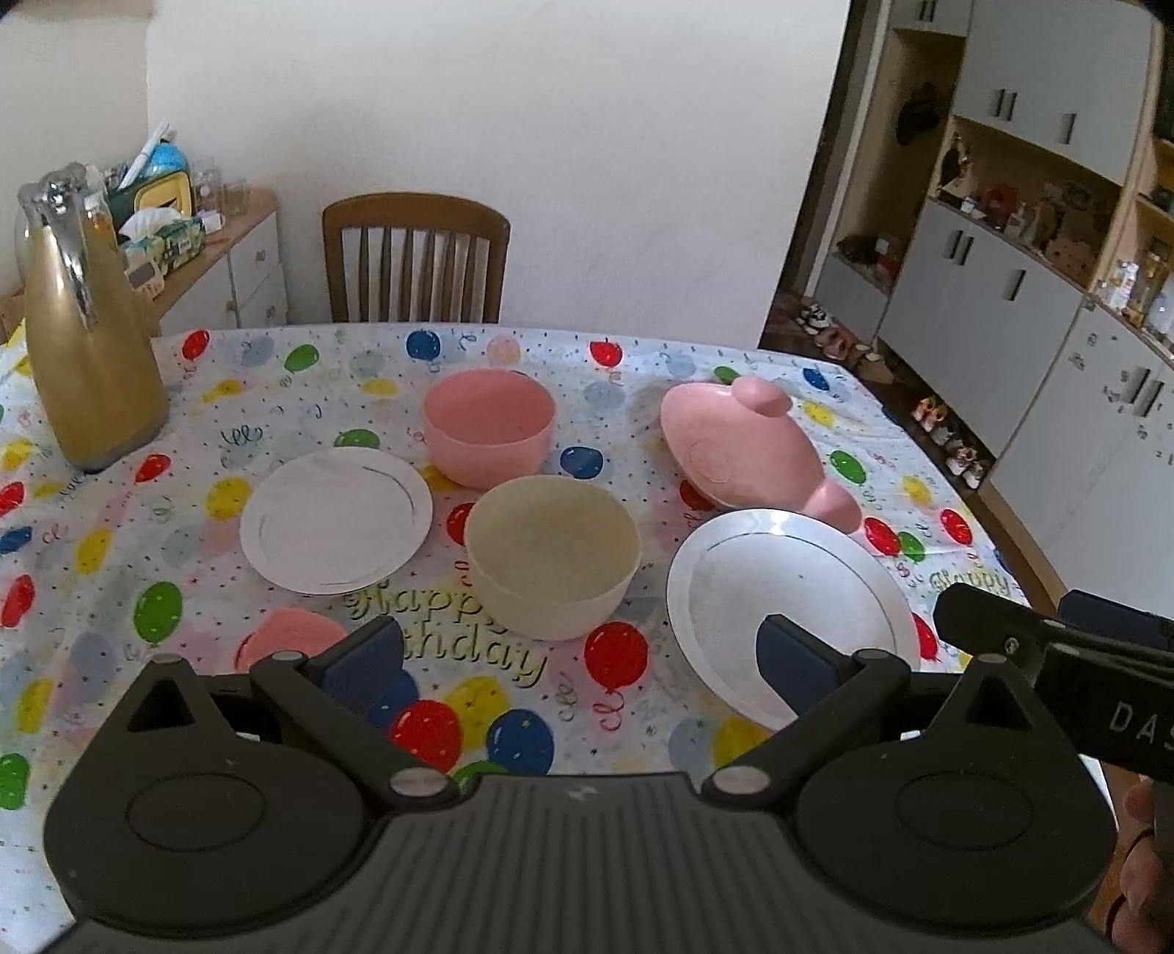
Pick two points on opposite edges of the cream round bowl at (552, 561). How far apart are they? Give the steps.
Actual size ≈ 11.6 cm
Opposite edges: (545, 475), (564, 640)
Size in the image = √((564 - 545)² + (640 - 475)²) = 166 px
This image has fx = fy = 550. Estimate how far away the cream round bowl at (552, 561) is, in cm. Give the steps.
Depth = focal length · actual size / size in the image = 550 · 11.6 / 166 = 38.4 cm
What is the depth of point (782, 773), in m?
0.061
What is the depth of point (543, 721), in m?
0.312
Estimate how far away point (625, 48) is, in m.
0.915
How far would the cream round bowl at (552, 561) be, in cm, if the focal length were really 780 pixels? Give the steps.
Depth = focal length · actual size / size in the image = 780 · 11.6 / 166 = 54.5 cm
